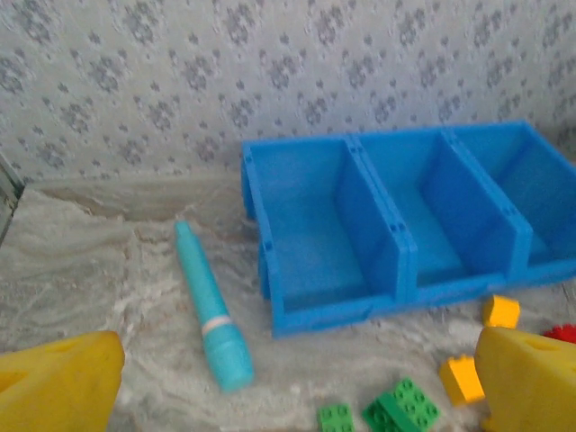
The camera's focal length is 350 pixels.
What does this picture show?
A blue three-compartment bin, a teal pen-shaped object and some colourful toy bricks sit on a marbled surface in front of a patterned wall.
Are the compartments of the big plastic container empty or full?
The compartments are empty.
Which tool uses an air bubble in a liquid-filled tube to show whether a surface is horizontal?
A spirit level
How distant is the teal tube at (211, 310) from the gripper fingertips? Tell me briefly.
About 0.323 m from the teal tube at (211, 310).
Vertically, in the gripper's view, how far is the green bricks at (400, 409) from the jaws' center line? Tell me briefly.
0.254 m down in the tool frame.
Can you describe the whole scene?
A blue plastic bin with three open compartments stands on a grey-brown marbled surface, with a teal pen-shaped object to its left. Green, orange-yellow and red toy bricks lie in front of it, and yellow gripper fingers show at the lower left and right edges. Behind everything is a pale wall covering with a grey floral pattern.
